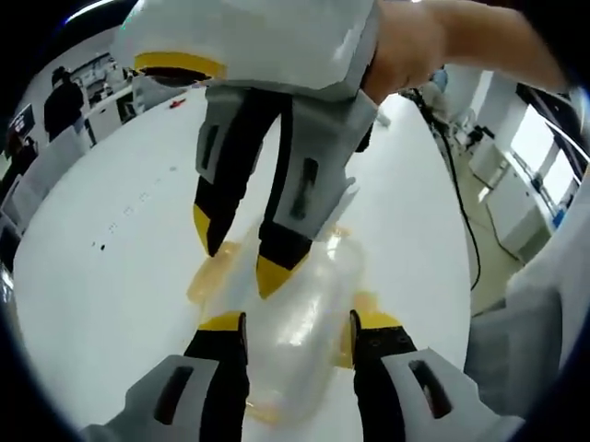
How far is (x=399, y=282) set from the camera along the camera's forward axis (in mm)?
233

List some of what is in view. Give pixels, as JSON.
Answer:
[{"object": "white table", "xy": [111, 277]}, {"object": "floor", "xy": [491, 261]}, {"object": "clear plastic food container", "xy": [303, 318]}]

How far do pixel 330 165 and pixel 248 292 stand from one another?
180 millimetres

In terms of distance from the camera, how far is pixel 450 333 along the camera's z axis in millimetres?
183

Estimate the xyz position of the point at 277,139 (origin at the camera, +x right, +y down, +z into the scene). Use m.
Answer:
(-0.051, -0.185, 0.411)

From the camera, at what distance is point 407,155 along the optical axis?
467 mm

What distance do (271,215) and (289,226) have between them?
0.033 ft

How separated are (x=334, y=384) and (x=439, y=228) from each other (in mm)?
319

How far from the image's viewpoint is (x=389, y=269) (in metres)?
0.244

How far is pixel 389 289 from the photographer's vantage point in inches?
8.86

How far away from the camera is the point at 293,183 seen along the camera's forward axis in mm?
81

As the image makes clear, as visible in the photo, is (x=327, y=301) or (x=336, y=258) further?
(x=336, y=258)

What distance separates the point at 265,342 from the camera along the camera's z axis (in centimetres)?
17.3

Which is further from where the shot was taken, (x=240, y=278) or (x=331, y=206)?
(x=240, y=278)

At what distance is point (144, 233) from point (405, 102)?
154.3cm

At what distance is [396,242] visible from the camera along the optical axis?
0.897ft

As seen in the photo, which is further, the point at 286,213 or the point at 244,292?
the point at 244,292

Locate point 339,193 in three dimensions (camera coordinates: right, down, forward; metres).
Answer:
(0.016, -0.011, 0.077)
